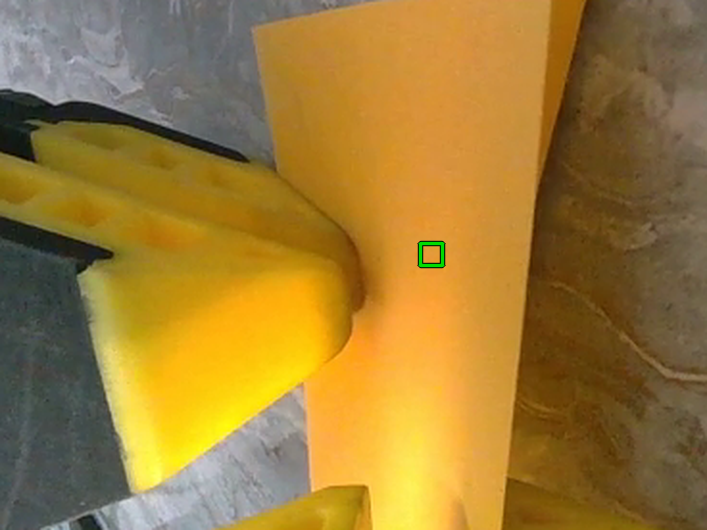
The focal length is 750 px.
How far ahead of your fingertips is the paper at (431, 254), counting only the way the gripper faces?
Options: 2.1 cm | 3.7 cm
2.1 cm
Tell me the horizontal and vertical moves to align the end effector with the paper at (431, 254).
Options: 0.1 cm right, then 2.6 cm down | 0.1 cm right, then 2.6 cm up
0.1 cm right, then 2.6 cm up
